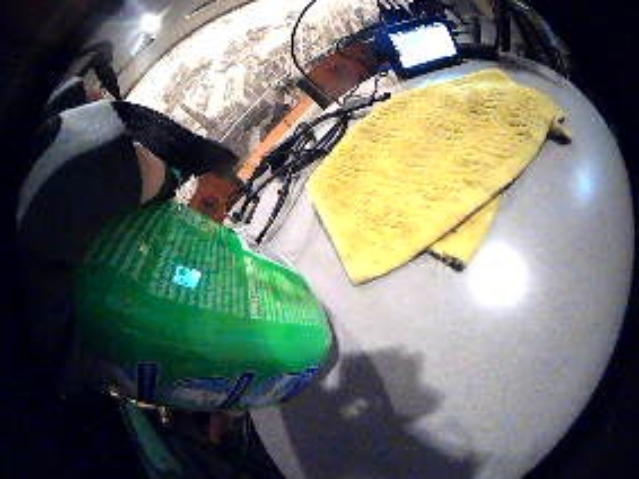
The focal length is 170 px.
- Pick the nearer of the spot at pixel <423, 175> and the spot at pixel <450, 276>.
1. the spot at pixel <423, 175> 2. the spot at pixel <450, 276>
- 2
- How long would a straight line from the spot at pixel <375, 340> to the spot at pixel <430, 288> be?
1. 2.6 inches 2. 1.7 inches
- 2
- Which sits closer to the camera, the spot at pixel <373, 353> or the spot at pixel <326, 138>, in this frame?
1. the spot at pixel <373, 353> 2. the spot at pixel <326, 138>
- 1
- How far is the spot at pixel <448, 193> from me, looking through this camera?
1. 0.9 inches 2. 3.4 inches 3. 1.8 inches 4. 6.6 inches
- 2
